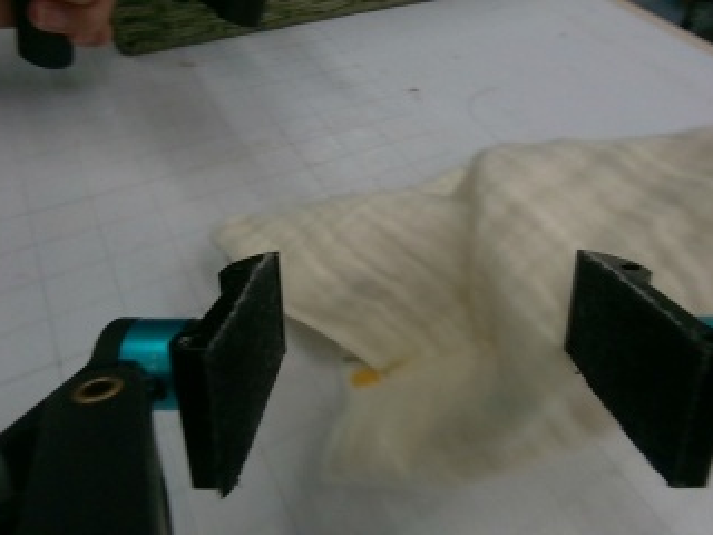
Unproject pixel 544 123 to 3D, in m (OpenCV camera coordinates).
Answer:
(0.110, -0.084, 0.276)

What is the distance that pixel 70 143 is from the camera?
0.782 feet

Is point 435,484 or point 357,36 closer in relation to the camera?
point 435,484

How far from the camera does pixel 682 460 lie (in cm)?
6.4

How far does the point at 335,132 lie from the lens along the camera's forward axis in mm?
258

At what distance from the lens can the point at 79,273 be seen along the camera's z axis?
18.8 cm

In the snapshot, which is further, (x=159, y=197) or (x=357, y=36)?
(x=357, y=36)

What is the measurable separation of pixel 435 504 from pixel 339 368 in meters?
0.053

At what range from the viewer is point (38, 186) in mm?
217

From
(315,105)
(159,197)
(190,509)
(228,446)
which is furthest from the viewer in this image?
(315,105)

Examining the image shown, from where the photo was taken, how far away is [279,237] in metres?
0.197

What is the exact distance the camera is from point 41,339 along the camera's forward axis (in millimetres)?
169

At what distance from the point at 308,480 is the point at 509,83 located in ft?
0.871

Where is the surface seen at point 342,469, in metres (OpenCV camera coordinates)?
(-0.004, 0.061, 0.146)

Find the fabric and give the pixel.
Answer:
[529,277]

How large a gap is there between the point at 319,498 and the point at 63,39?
251mm

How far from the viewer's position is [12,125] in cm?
24.4

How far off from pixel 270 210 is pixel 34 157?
11.6 centimetres
